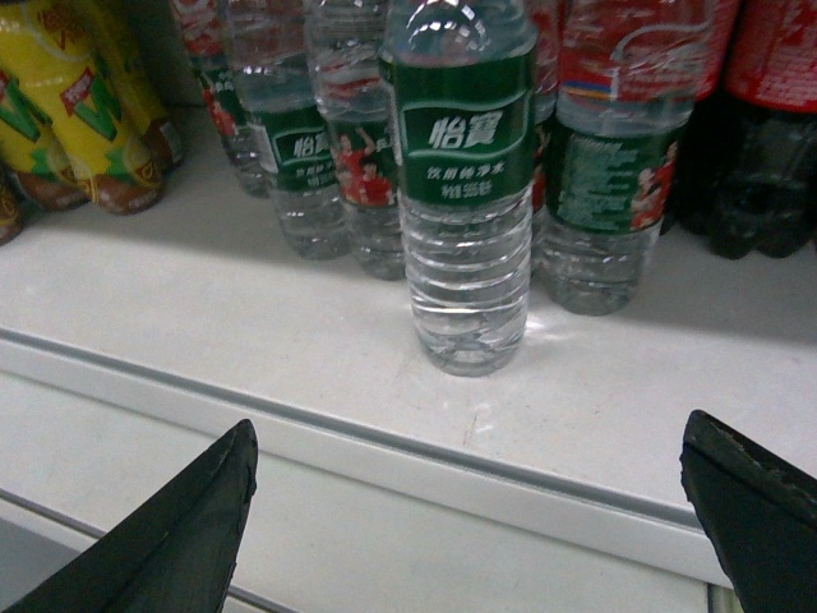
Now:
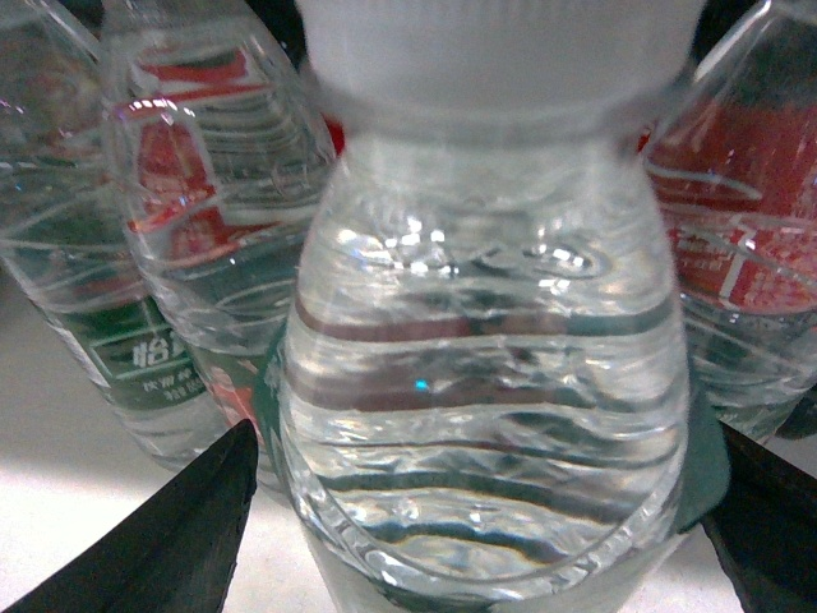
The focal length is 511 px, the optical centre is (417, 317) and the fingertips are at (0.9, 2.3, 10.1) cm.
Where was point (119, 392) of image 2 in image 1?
[282, 176]
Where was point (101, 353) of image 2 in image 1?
[278, 144]
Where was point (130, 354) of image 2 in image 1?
[293, 146]
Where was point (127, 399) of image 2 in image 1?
[286, 181]
